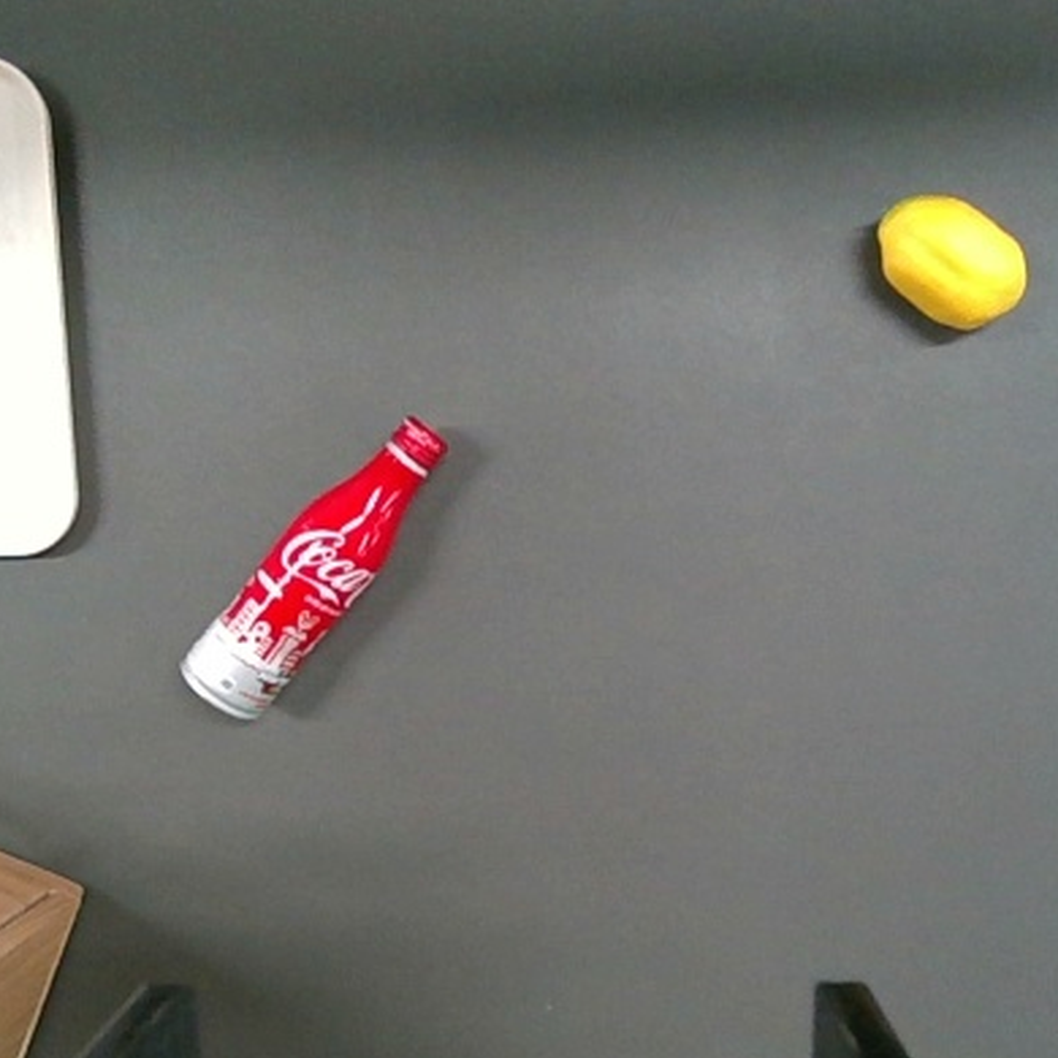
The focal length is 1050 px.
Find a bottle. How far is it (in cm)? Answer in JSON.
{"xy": [335, 549], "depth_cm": 54.8}
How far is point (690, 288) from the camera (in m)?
0.577
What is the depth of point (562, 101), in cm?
56.6
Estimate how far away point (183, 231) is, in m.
0.576
